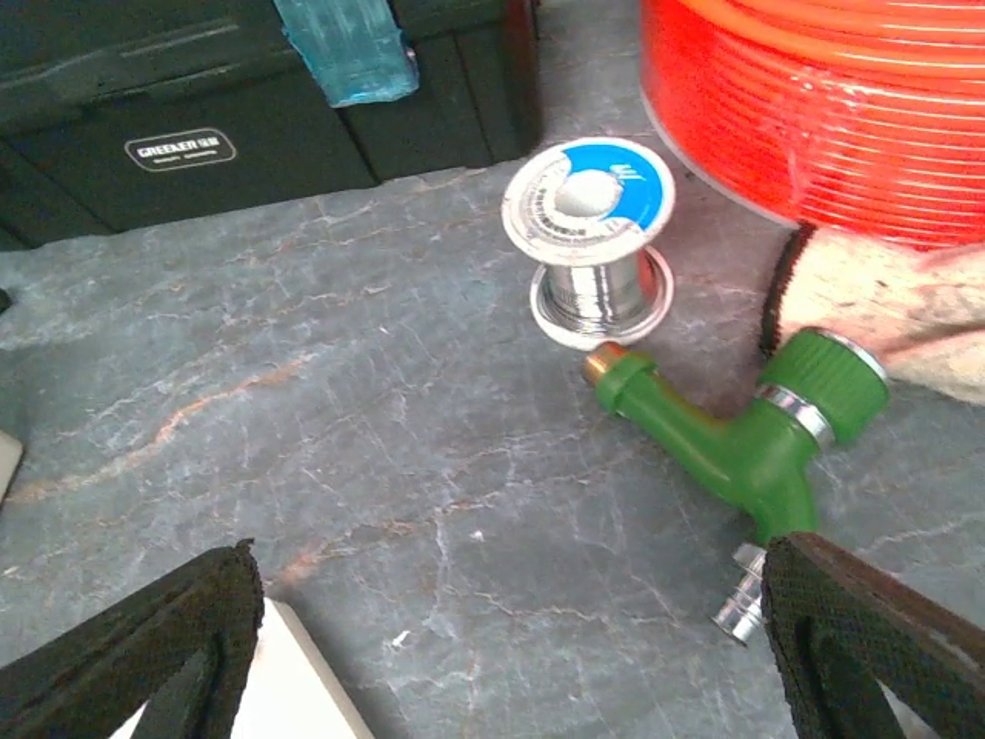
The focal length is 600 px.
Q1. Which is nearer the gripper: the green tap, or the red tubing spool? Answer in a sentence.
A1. Between the green tap and the red tubing spool, my fingertips are closest to the green tap.

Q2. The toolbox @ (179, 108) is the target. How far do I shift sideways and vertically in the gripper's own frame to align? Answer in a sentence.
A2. It's 6.2 in left and 2.2 in up in the gripper's frame.

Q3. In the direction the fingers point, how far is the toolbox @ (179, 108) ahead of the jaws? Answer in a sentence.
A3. The along-axis distance from the fingertips to the toolbox @ (179, 108) works out to 9.6 in.

